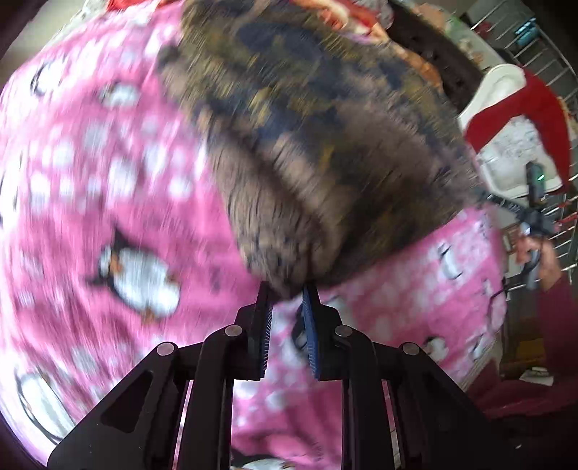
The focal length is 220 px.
<question>Assess if the surface at x=236, y=101 is at a larger distance from the camera than the surface at x=169, y=269. Write 1 for yes and 0 for no.</question>
<answer>1</answer>
<question>So how far away from us is the surface at x=253, y=354 in this picture, in centimeters?</question>
<answer>7</answer>
<question>How far from the surface at x=282, y=224 is the surface at x=169, y=269, in centimeters?</question>
<answer>7</answer>
<question>Which one is less deep in the scene, the surface at x=282, y=224 or the surface at x=245, y=347?</question>
<answer>surface at x=245, y=347</answer>
